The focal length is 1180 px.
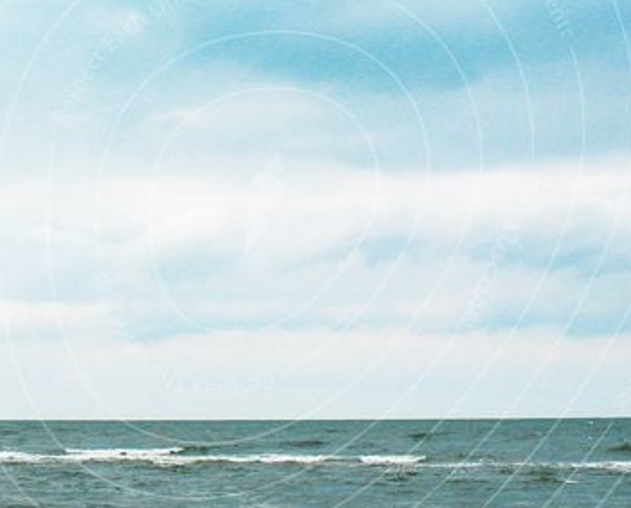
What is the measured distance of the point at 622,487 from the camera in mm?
45973

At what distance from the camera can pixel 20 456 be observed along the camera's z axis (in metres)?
71.5

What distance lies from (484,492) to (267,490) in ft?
26.7

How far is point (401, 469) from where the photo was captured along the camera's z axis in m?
56.3

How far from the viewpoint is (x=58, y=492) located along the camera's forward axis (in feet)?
146

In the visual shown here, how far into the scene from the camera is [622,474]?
170 feet

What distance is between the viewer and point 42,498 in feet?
139

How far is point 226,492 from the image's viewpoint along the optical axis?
44.5m

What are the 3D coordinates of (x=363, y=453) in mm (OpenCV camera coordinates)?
(2761, 11657, 69313)

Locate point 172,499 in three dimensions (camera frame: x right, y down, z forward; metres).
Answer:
(-4.91, 8.42, 40.26)

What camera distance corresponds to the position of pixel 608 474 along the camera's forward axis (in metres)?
52.1

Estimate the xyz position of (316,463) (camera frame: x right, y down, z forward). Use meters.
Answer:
(0.02, 10.72, 60.34)

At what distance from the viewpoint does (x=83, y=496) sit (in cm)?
4226
